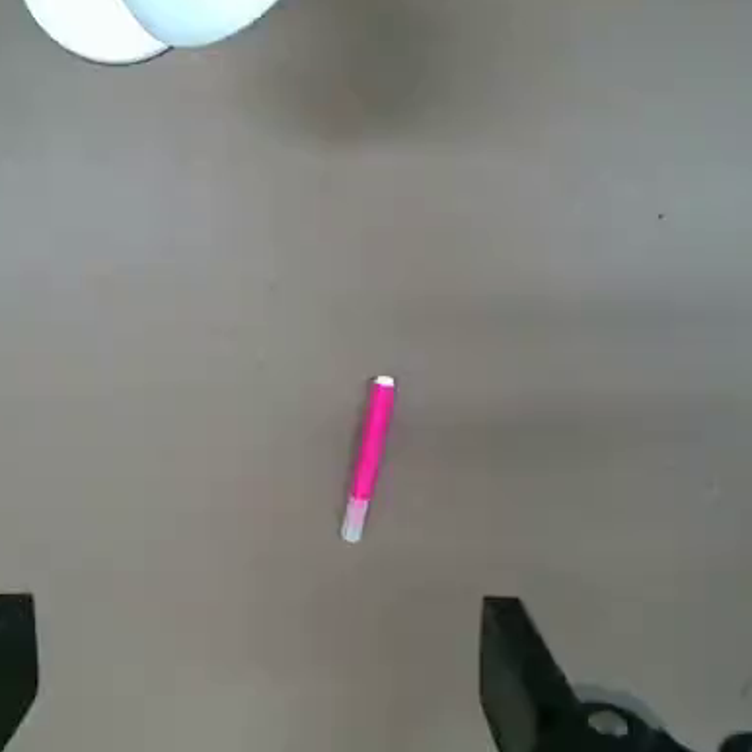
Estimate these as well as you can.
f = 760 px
The pink pen seen at x=367, y=458 is positioned to the gripper's right.
From where the picture was taken, the pink pen seen at x=367, y=458 is about 581 mm away.
